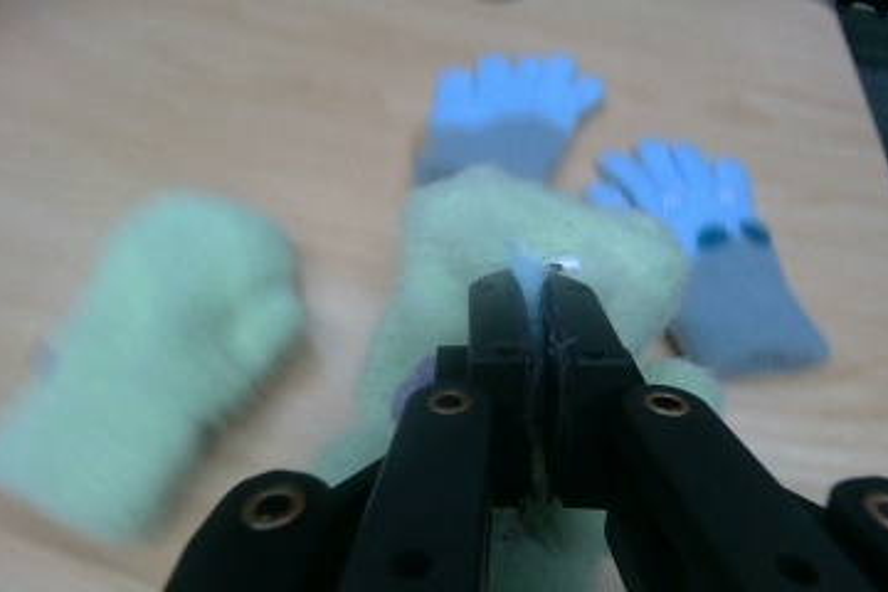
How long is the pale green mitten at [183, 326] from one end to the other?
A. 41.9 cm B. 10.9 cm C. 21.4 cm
B
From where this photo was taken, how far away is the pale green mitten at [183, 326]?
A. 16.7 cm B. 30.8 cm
A
